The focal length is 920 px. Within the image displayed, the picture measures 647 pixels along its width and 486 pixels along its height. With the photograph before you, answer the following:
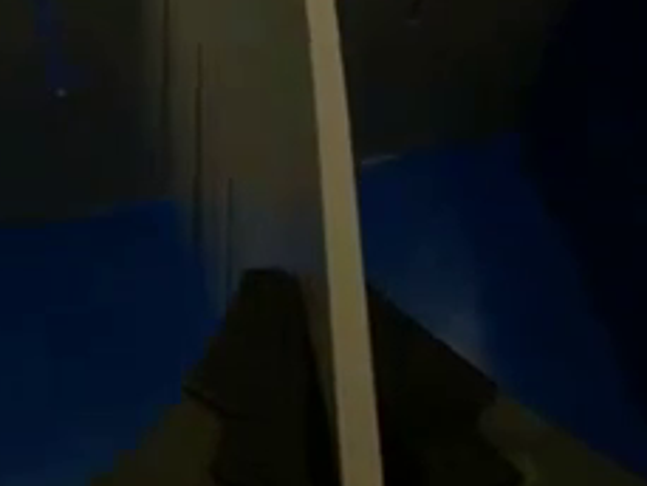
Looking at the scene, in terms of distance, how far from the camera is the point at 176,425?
0.069 meters

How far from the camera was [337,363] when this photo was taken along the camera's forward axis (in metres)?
0.075

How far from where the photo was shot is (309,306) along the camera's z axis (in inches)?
3.45

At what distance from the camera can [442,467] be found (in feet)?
0.216

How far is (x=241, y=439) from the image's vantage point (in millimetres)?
67

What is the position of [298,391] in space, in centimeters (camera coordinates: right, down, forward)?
(-0.2, 1.2, 7.5)

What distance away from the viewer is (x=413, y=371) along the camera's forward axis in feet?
0.262

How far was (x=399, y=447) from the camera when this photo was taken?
72 mm

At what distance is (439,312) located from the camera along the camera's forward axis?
0.261m

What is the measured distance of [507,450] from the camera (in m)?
0.068

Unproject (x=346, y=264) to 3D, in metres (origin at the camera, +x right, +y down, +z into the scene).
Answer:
(0.002, 0.002, 0.079)

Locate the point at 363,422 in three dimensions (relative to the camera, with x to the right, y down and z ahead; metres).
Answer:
(0.003, 0.013, 0.072)
